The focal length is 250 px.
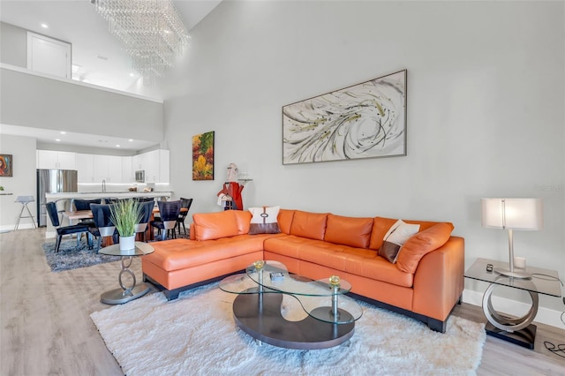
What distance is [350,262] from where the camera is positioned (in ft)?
8.40

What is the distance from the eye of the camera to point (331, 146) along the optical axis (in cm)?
379

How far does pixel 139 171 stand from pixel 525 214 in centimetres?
951

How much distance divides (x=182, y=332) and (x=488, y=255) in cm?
302

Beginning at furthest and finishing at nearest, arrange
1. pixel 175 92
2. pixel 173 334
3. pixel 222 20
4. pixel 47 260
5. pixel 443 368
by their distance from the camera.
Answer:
pixel 175 92
pixel 222 20
pixel 47 260
pixel 173 334
pixel 443 368

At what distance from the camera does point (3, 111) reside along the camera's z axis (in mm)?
5434

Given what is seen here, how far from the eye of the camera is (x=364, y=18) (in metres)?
3.44

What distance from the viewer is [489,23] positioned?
8.37 ft

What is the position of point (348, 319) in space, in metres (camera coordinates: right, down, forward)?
(0.46, 0.92, 1.79)

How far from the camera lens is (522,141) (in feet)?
7.89

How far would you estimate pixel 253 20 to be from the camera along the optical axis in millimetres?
5020

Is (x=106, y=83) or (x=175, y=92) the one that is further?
(x=106, y=83)

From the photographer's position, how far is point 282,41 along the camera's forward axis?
447cm

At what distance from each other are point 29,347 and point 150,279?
3.80ft

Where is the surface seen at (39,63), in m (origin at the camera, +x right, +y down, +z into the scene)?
(-6.72, -3.43, 7.02)

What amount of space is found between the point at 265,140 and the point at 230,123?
1.23 metres

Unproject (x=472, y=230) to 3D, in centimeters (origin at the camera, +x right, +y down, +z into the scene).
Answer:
(201, 45, 269)

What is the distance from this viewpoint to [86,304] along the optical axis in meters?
2.59

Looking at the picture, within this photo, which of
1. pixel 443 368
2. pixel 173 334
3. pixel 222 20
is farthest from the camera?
pixel 222 20

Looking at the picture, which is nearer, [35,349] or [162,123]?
[35,349]

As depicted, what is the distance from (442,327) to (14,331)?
11.6ft

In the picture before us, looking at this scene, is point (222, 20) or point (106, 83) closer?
point (222, 20)

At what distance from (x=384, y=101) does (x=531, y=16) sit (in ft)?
4.70
